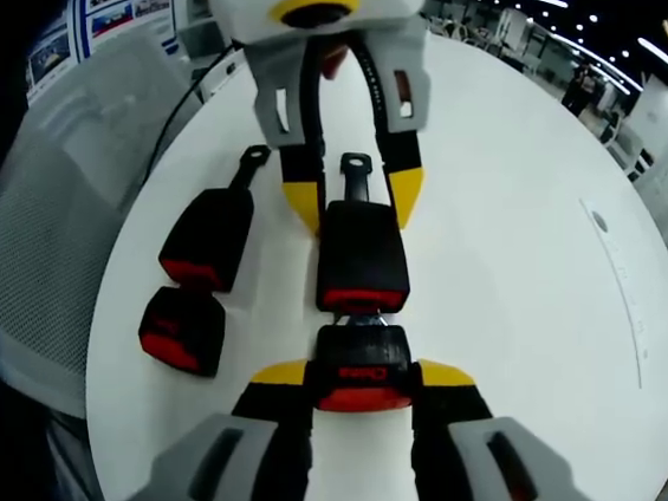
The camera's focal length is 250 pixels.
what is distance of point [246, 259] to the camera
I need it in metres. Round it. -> 0.17 metres
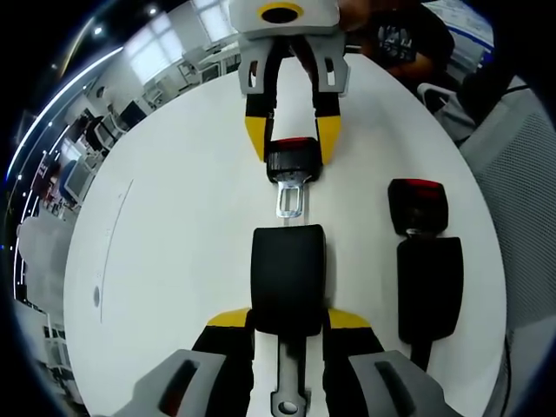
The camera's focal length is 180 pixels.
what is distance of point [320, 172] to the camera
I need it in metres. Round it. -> 0.18 metres
